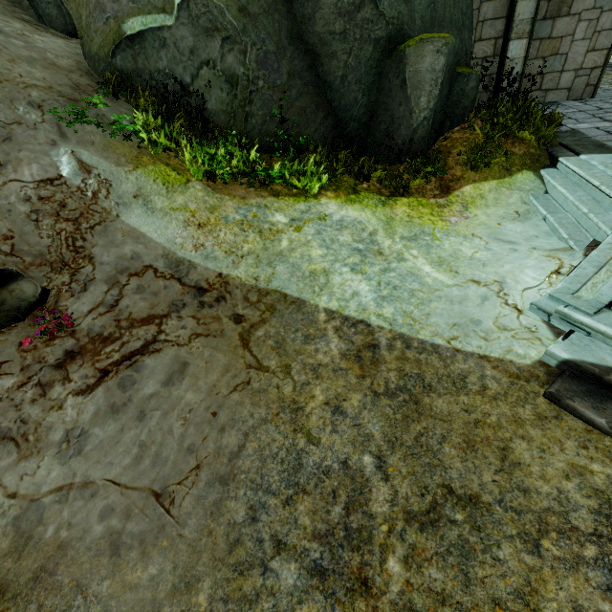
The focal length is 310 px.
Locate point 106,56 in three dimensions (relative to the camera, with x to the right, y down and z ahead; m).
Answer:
(-4.37, -5.46, 6.71)

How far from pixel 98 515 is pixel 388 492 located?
2.86 m

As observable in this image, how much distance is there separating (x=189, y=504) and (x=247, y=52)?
312 inches

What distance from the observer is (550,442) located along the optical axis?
2977 millimetres

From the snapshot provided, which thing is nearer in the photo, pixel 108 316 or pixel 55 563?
pixel 55 563

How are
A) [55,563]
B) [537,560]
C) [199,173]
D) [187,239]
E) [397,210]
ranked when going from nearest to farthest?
1. [537,560]
2. [55,563]
3. [187,239]
4. [199,173]
5. [397,210]

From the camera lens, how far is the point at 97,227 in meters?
4.82

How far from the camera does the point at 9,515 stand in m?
3.00

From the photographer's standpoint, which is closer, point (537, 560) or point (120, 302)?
point (537, 560)

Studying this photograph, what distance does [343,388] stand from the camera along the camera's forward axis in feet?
12.2

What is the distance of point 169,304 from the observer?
14.4 ft

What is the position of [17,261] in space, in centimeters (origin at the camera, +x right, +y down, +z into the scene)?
(-410, -63, 436)

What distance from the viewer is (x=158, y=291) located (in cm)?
447

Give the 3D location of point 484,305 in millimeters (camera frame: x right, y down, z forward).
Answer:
(2475, -7, 4246)

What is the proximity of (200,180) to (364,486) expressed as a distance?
18.7 feet

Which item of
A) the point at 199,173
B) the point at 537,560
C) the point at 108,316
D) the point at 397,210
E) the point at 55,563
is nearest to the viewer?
the point at 537,560

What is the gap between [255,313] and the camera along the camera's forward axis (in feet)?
14.6

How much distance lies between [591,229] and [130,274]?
22.7ft

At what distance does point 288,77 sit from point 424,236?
476 centimetres

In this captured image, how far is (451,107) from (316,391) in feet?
25.0

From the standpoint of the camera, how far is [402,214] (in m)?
6.02

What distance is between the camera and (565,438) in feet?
9.75

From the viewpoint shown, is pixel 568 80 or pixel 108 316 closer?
pixel 108 316
